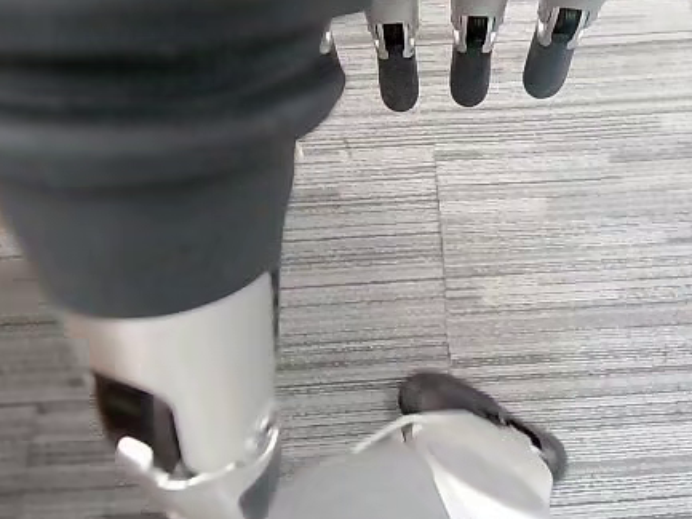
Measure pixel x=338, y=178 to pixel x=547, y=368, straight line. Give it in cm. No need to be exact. The segment joining pixel x=338, y=178 and pixel x=547, y=368 has a length of 31 cm.
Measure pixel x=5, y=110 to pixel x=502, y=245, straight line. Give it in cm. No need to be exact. The segment joining pixel x=5, y=110 and pixel x=502, y=245 has a length of 55 cm.
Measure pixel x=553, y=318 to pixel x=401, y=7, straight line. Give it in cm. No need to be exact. The segment joining pixel x=553, y=318 and pixel x=401, y=7 has a length of 45 cm.
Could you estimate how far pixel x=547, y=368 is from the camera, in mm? The distance between the lens and pixel x=547, y=368 is 512 mm.
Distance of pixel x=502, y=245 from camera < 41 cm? no
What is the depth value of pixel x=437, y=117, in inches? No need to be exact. Relative to the camera, pixel x=437, y=117 sits at a depth of 24 in.
